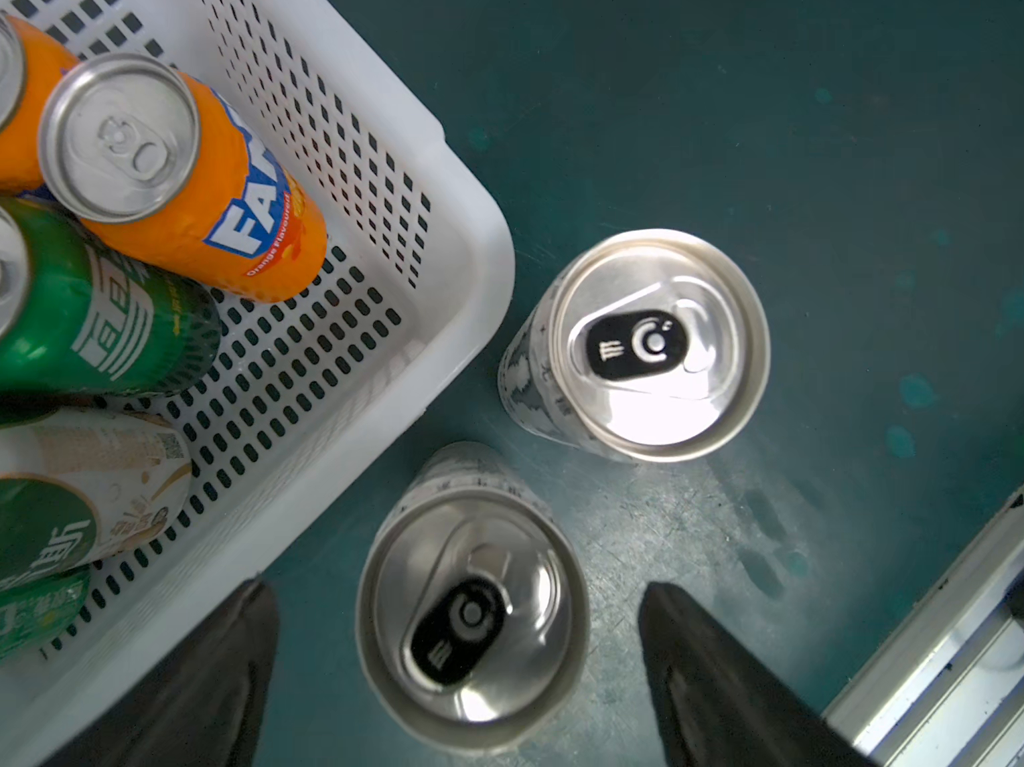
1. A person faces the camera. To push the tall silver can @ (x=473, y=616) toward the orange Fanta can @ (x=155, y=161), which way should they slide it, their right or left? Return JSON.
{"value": "right"}
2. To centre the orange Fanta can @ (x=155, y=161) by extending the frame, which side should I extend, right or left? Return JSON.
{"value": "left"}
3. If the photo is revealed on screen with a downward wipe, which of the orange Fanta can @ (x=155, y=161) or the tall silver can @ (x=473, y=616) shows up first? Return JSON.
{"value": "the orange Fanta can"}
